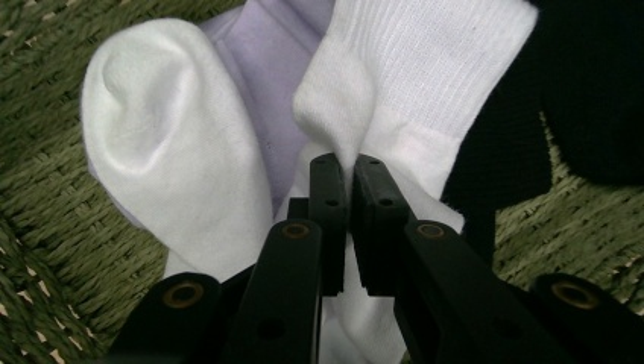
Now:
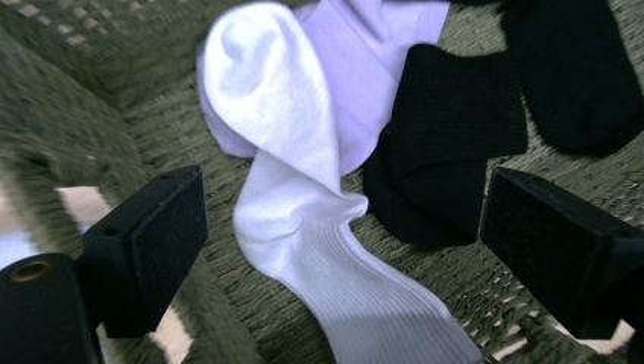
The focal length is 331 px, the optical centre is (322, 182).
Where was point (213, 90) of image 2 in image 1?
[97, 148]
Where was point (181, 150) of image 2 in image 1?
[79, 225]
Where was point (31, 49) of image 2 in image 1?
out of view
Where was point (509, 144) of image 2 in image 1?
[526, 187]
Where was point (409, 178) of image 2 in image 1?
hidden
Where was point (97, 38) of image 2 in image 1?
out of view
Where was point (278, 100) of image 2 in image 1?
[189, 161]
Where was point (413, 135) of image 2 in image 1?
hidden
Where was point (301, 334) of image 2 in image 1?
out of view
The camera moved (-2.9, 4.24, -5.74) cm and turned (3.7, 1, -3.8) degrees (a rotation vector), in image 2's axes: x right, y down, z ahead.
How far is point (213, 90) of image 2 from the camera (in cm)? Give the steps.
Match in image 1: (97, 148)
Lens distortion: small
Without the rotation = (97, 148) rotated by (-3.7, -1, 3.8) degrees = (92, 154)
Shift in x = 92 - 213 = -121 px
Pixels from centre = 92 - 322 = -230 px
Depth = (focal length * move right - pixels from centre * move ahead) / shift = (331 * (-2.9) - (-230) * (-5.74)) / (-121) = (-959.9 - 1320.2) / (-121) = -2280.1 / (-121) = 18.8 cm
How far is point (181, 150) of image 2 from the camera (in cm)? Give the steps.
Match in image 1: (79, 225)
Lens distortion: small
Without the rotation = (79, 225) rotated by (-3.7, -1, 3.8) degrees = (65, 231)
Shift in x = 65 - 181 = -116 px
Pixels from centre = 65 - 322 = -257 px
Depth = (focal length * move right - pixels from centre * move ahead) / shift = (331 * (-2.9) - (-257) * (-5.74)) / (-116) = (-959.9 - 1475.18) / (-116) = -2435.08 / (-116) = 21.0 cm
